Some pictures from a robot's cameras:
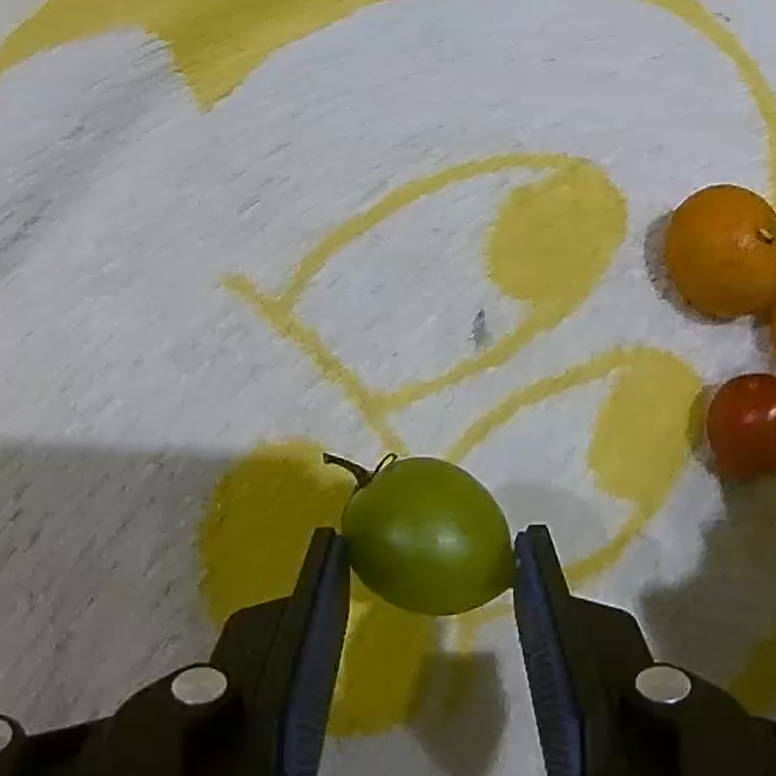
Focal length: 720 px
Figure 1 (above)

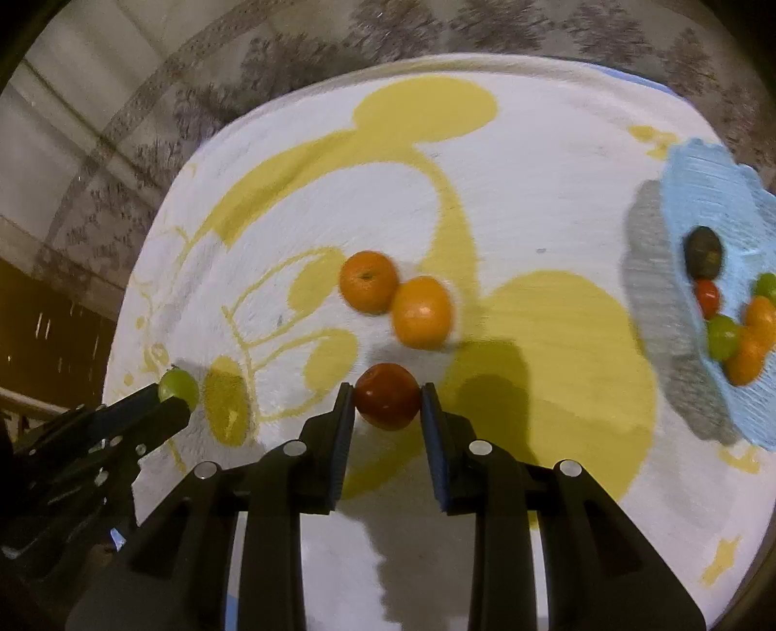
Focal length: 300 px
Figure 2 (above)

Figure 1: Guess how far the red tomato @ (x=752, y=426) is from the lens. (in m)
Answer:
Looks like 0.184m.
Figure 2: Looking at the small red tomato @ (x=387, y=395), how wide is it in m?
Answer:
My estimate is 0.029m.
